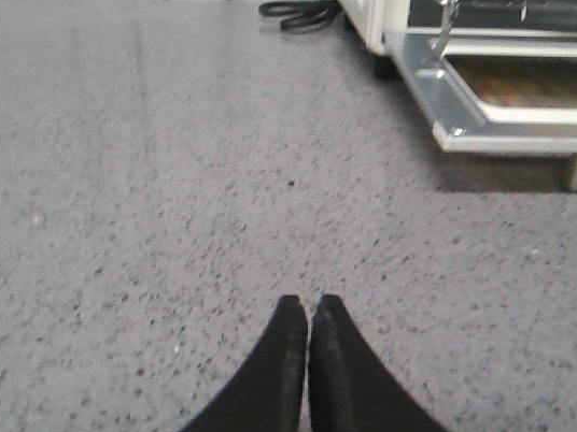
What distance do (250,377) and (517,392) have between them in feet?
0.41

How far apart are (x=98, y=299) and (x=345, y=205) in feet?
0.39

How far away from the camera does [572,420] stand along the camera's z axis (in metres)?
0.17

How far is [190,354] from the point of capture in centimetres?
18.5

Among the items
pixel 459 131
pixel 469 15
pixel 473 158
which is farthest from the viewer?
pixel 469 15

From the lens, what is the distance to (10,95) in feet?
1.19

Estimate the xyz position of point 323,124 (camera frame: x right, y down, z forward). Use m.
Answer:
(0.022, -0.059, 0.336)

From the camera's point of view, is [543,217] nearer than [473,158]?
Yes

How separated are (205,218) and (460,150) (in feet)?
0.41

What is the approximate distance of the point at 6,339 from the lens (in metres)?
0.19

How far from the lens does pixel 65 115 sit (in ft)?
1.10

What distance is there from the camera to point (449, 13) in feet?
1.04

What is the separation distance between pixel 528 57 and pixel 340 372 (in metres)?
0.35

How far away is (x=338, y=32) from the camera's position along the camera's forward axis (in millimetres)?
517

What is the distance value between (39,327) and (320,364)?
140mm

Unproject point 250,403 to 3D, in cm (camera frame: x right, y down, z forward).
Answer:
(-0.5, 2.5, 7.4)

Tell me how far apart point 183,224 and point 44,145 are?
115mm

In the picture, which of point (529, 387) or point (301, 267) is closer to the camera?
point (529, 387)

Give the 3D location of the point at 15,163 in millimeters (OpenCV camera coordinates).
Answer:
(-143, -28, 286)

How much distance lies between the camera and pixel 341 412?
7.2 centimetres

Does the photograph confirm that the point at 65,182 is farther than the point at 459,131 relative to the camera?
Yes

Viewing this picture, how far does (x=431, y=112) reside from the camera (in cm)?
26.9

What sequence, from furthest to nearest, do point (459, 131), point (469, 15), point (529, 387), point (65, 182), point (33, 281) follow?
point (469, 15) → point (65, 182) → point (459, 131) → point (33, 281) → point (529, 387)
